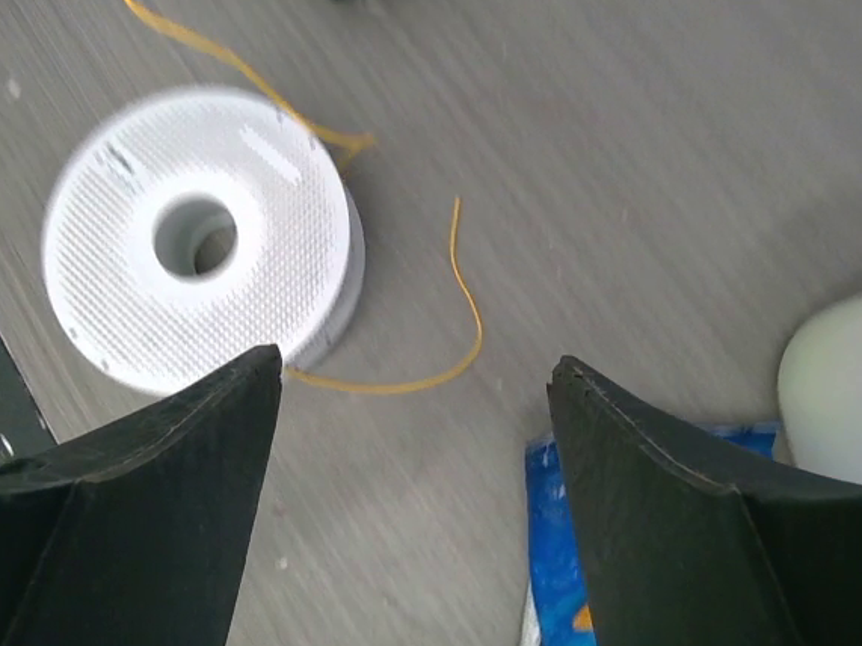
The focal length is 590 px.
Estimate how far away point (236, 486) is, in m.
0.117
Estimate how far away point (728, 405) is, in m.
0.406
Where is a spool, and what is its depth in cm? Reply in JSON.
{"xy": [195, 166], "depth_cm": 38.0}
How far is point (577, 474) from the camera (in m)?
0.124
